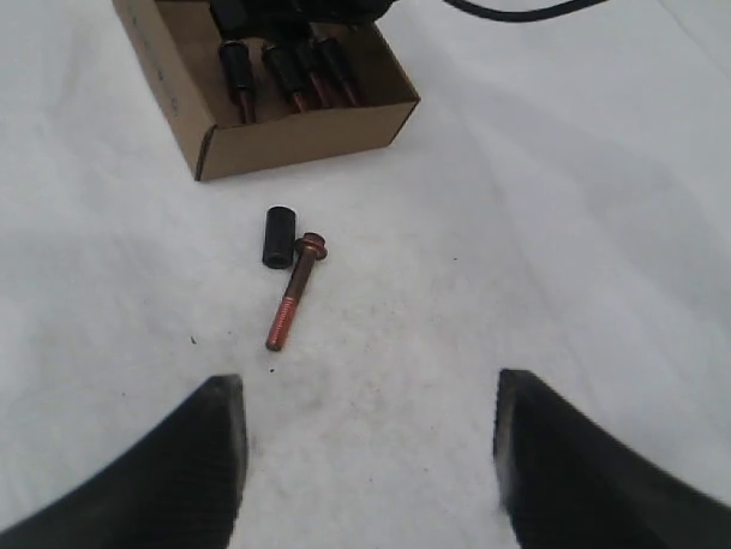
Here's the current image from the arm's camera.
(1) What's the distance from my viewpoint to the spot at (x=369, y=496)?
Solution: ~0.31 metres
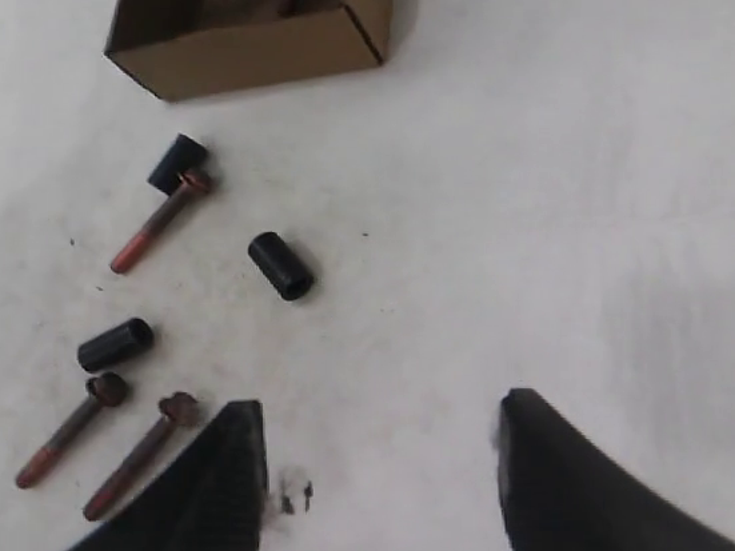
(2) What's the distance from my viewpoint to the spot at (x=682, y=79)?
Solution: ~0.27 metres
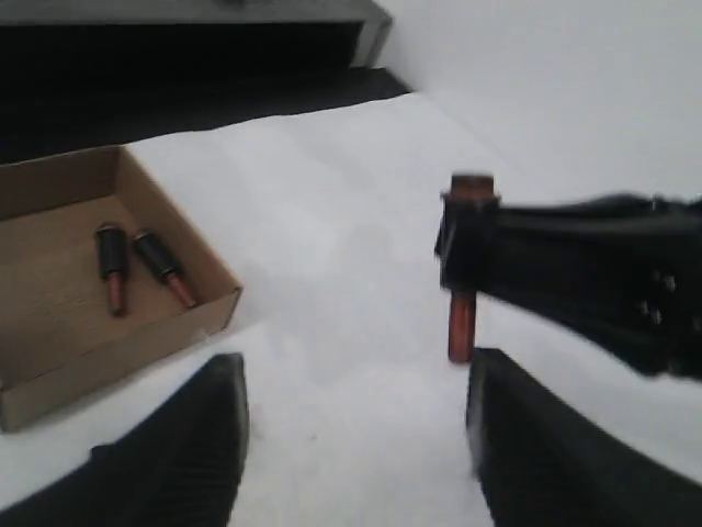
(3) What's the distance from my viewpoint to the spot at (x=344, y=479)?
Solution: ~0.35 metres
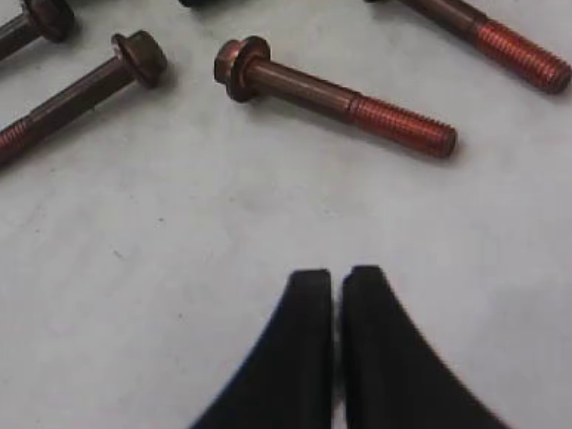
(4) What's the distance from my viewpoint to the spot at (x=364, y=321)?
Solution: ~0.10 metres
